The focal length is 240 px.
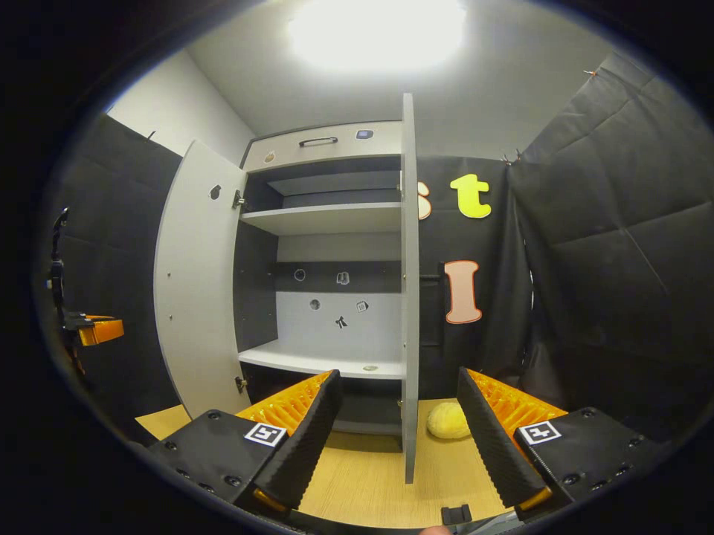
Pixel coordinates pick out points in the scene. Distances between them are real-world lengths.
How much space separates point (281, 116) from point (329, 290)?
72.43 inches

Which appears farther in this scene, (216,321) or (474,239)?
(474,239)

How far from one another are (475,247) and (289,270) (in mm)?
835

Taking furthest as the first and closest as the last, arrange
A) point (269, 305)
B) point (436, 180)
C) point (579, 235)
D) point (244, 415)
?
point (436, 180) → point (269, 305) → point (579, 235) → point (244, 415)

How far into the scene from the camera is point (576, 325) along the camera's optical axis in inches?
21.51

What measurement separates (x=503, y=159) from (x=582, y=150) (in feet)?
2.516

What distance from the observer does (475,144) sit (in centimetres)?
119.6

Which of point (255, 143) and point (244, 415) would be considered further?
point (255, 143)

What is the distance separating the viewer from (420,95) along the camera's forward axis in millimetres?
1160

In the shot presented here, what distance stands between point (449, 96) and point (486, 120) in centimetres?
35.4

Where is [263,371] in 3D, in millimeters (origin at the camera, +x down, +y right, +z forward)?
(396, -337, 707)

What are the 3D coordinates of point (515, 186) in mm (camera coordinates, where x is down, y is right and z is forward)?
(-489, 788, 957)

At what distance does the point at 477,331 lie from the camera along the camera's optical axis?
0.963m

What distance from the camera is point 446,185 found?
110.9 centimetres

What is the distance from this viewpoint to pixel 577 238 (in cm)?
52.0

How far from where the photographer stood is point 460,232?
1.049 m

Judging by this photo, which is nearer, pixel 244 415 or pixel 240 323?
pixel 244 415

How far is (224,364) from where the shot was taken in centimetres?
53.2

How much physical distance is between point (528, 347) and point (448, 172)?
1112 millimetres

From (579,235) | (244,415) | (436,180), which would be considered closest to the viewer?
(244,415)

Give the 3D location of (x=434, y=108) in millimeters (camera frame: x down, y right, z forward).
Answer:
(-1276, 471, 1252)

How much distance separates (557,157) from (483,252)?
0.621 meters

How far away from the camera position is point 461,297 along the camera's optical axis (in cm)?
99.6
